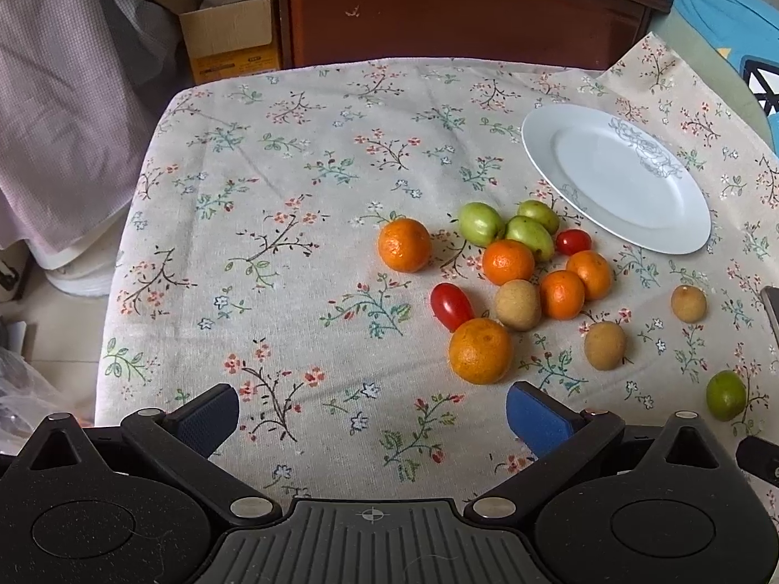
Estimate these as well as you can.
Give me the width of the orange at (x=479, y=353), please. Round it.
3 centimeters
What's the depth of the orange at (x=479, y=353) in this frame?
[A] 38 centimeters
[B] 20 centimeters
B
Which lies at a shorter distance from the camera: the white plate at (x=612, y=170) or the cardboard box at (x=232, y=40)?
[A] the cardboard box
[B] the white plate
B
